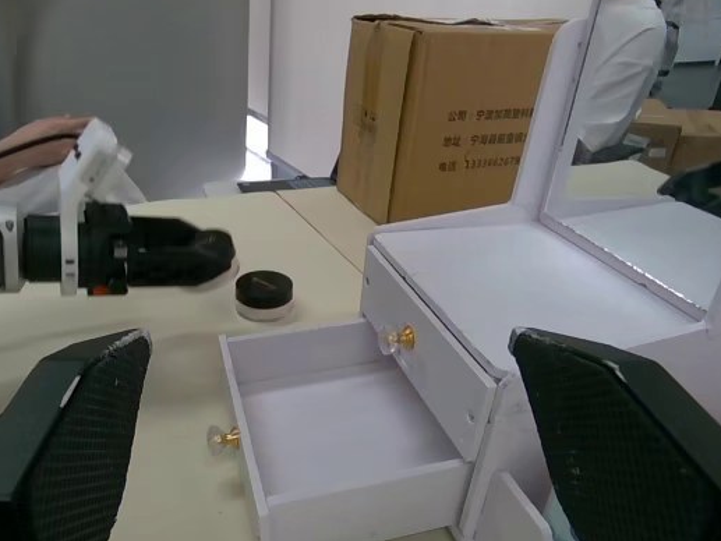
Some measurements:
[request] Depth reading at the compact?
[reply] About 475 millimetres
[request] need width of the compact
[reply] About 48 millimetres
